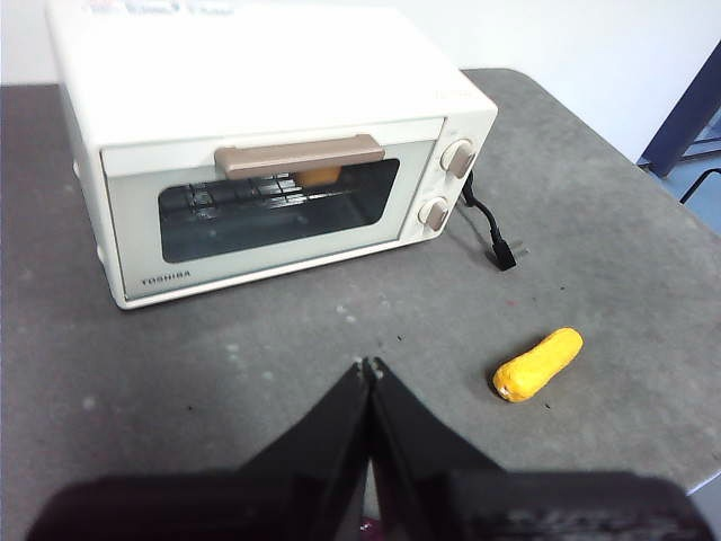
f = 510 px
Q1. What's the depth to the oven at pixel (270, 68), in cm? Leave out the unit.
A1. 43.6

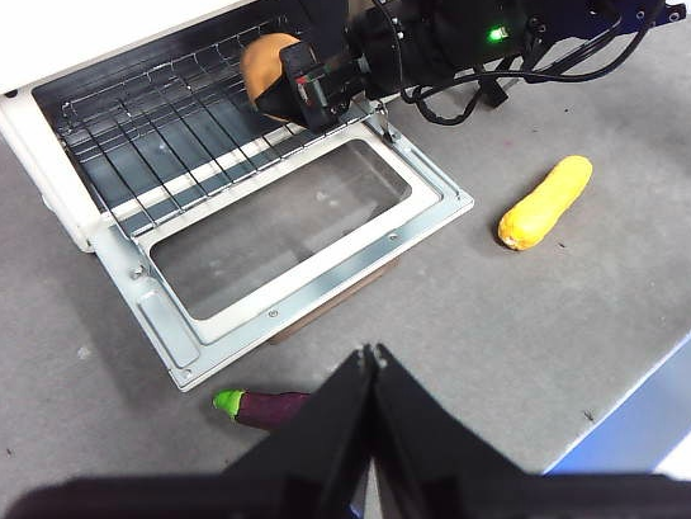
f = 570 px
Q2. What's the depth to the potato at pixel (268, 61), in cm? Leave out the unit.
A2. 44.9

